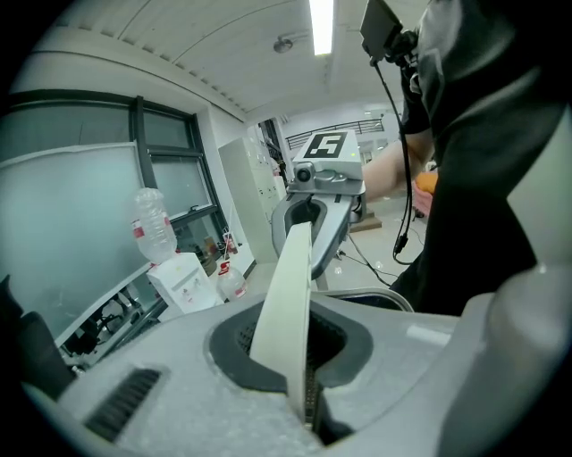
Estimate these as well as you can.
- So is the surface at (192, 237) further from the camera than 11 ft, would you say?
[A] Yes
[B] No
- B
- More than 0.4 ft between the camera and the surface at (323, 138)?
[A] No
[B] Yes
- B
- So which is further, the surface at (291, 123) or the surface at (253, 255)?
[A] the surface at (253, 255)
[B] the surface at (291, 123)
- B
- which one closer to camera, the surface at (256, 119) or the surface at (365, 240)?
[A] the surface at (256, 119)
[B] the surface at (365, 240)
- B
